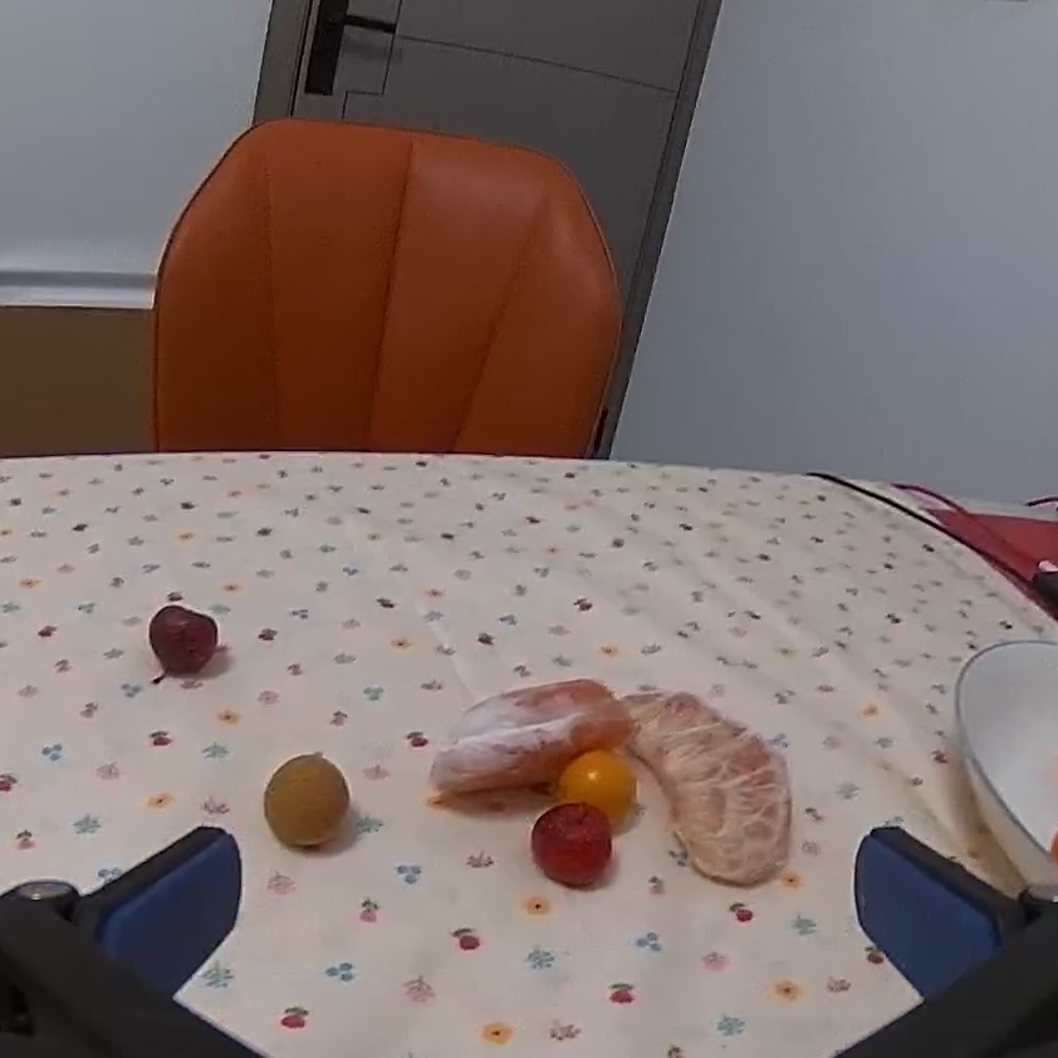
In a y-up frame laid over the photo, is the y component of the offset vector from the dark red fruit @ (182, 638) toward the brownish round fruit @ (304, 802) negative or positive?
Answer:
Negative
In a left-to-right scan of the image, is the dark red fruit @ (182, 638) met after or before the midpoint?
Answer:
Before
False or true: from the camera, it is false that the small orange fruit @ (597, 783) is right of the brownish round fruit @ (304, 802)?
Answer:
False
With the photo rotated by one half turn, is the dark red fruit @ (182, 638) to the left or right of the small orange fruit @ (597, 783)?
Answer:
Right
